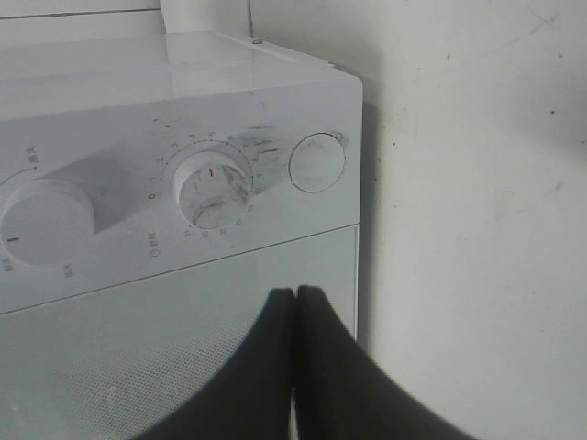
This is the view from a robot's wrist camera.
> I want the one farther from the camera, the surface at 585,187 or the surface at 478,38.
the surface at 478,38
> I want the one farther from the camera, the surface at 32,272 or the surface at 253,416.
the surface at 32,272
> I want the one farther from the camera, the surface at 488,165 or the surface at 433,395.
the surface at 433,395
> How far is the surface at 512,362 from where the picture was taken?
21.1 centimeters
